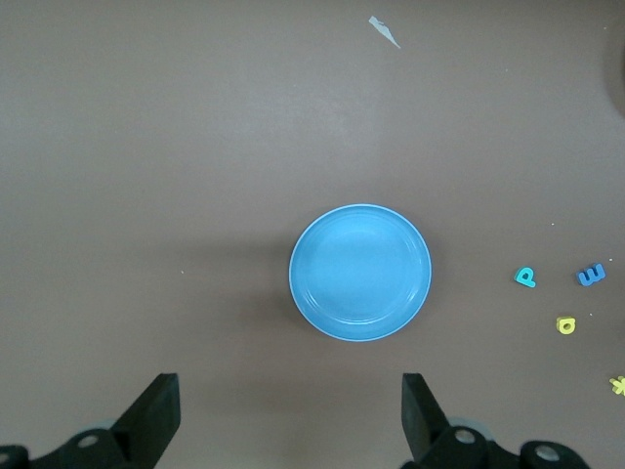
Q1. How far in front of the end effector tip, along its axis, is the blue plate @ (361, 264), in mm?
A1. 374mm.

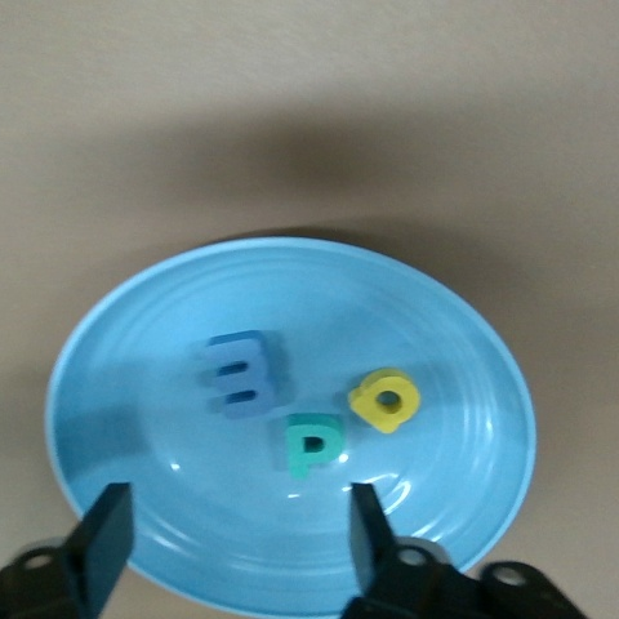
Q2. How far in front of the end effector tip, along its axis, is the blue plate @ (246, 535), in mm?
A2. 73mm.

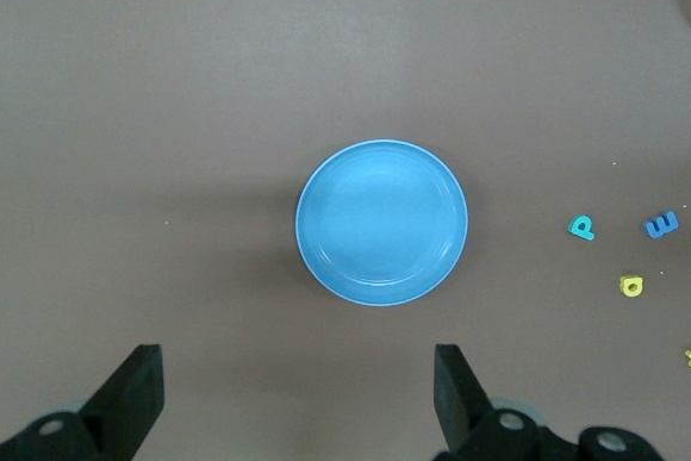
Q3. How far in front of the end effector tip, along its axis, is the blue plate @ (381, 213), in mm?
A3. 379mm.

